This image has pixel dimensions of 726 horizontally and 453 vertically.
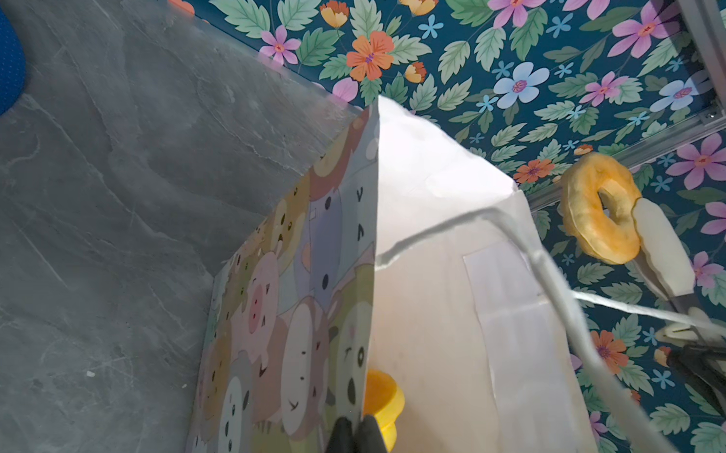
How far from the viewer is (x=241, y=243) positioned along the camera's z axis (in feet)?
1.204

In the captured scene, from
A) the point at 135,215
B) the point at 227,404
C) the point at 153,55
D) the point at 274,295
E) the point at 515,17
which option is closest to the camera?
the point at 274,295

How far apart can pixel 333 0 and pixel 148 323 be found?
1.410ft

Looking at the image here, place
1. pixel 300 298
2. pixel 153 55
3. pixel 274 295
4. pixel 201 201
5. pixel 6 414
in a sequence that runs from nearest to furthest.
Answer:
pixel 300 298 → pixel 274 295 → pixel 6 414 → pixel 201 201 → pixel 153 55

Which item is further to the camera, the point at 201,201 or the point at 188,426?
the point at 201,201

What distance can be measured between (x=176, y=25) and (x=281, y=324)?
443 millimetres

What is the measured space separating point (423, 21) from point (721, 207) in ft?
2.074

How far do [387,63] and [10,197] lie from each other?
18.81 inches

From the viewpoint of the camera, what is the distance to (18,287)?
0.246 metres

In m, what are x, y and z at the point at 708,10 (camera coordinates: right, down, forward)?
(0.454, -0.264, 0.450)

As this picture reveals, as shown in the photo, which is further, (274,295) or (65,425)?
(65,425)

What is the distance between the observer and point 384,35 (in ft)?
1.639

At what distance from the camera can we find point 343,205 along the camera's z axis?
117mm

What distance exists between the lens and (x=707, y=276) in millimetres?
597

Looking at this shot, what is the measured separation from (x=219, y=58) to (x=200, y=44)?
0.025 metres

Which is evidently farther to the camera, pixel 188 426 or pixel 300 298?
pixel 188 426

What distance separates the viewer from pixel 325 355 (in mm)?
99

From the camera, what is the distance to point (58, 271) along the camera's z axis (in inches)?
10.39

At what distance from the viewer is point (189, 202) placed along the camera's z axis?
0.349 meters

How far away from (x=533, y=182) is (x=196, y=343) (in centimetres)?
80.5

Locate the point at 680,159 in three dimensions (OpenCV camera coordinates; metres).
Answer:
(0.641, -0.125, 0.671)

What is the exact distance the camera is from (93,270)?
0.912 ft

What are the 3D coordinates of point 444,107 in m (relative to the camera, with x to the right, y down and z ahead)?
(0.149, -0.203, 0.616)
